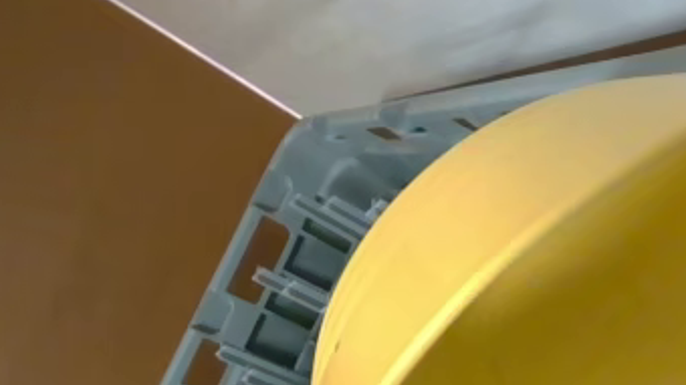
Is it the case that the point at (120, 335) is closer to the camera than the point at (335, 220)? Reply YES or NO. NO
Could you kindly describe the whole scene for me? A large, smooth yellow object with a curved rim fills the lower right of the view, in front of a grey plastic rack with slots and ridges. A plain brown surface lies to the left, and a pale, slightly mottled surface is at the top. The image is a little blurry and taken from close up.
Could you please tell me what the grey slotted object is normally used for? A slotted rack like this is normally used for holding dishes, often while they dry.
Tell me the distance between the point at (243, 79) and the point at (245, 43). approximately 10.5 cm
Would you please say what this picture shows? The picture shows a close view of a rounded yellow object, which looks like a bowl, resting on a grey plastic rack.
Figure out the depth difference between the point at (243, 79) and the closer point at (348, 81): approximately 12.2 cm
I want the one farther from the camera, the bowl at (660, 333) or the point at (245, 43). the point at (245, 43)
